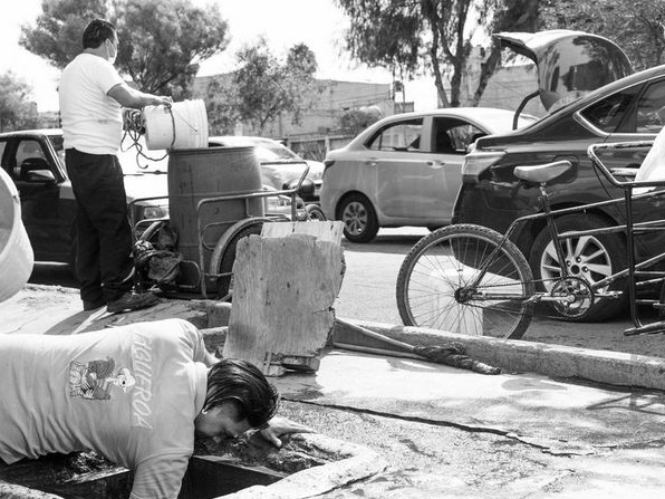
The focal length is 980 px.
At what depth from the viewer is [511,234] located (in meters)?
5.91

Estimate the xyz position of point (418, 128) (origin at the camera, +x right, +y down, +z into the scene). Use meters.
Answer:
(1.03, -1.43, 11.70)

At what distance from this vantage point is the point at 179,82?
4601 centimetres

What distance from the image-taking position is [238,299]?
17.9 ft

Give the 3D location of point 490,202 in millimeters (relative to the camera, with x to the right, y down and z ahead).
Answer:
(1103, -327, 6880)

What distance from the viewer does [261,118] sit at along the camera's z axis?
46.5 m

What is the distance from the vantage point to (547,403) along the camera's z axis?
441 centimetres

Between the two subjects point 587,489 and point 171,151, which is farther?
point 171,151

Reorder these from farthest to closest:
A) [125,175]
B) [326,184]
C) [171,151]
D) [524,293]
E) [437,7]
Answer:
[437,7] > [326,184] > [125,175] > [171,151] > [524,293]

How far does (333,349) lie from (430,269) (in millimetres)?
765

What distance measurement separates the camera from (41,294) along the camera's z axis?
7.95 meters

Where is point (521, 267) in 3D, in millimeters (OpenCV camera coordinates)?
(1074, 101, 5592)

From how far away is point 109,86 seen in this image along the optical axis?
21.8 feet

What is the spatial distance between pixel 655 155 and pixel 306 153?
2949 centimetres

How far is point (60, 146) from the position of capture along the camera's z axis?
9.55 meters

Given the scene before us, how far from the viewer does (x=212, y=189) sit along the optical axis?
6.96 metres

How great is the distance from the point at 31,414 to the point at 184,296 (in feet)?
12.0

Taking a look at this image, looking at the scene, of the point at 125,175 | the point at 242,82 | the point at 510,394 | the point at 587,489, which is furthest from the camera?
the point at 242,82

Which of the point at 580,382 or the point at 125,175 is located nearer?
the point at 580,382

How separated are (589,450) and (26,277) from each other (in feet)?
6.93

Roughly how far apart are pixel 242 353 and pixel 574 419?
1.89m

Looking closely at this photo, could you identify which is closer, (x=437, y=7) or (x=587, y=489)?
(x=587, y=489)

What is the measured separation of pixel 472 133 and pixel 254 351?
21.5 feet
